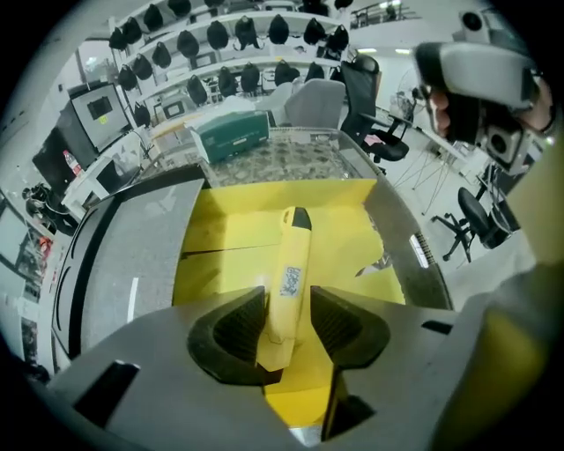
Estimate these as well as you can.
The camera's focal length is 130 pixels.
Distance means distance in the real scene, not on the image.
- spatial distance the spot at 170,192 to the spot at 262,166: 18.7cm.
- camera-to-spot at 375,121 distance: 61.4cm.
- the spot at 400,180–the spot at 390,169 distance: 20.3cm.
